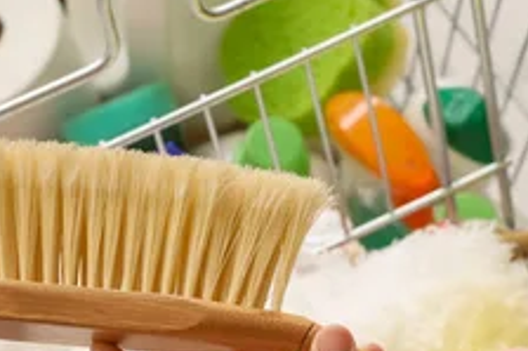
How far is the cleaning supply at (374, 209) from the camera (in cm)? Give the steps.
Edges: (349, 187), (389, 244)
Physical size: about 4.6 cm
Size in the image = sqrt((389 - 349)^2 + (244 - 187)^2) = 70 px
Focal length: about 1320 px
Depth = focal length * physical size / size in the image = 1320 * 4.6 / 70 = 86.7 cm
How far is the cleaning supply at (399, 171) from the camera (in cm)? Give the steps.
Edges: (328, 99), (433, 220)
Physical size: about 10.1 cm
Size in the image = sqrt((433 - 328)^2 + (220 - 99)^2) = 160 px
Depth = focal length * physical size / size in the image = 1320 * 10.1 / 160 = 83.3 cm
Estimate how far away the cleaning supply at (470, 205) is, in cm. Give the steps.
Edges: (434, 208), (496, 208)
Physical size: about 4.0 cm
Size in the image = 496 - 434 = 62 px
Depth = focal length * physical size / size in the image = 1320 * 4.0 / 62 = 85.2 cm
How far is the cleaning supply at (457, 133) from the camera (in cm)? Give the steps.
Edges: (437, 86), (490, 164)
Physical size: about 6.2 cm
Size in the image = sqrt((490 - 437)^2 + (164 - 86)^2) = 94 px
Depth = focal length * physical size / size in the image = 1320 * 6.2 / 94 = 87.1 cm
